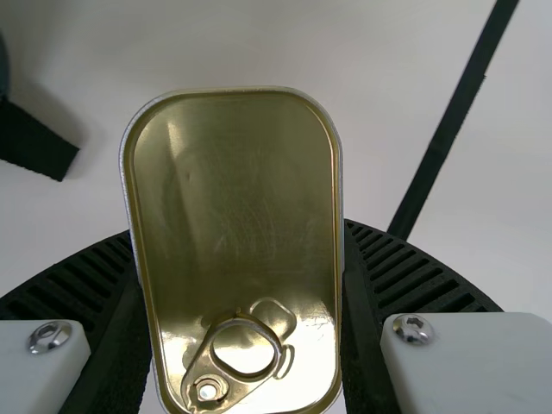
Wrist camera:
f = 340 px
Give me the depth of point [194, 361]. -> 8.7 centimeters
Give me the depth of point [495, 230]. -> 28.2 centimeters
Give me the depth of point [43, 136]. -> 21.1 centimeters
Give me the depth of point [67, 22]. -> 21.5 centimeters
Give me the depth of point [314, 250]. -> 8.8 centimeters
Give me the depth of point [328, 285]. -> 8.9 centimeters
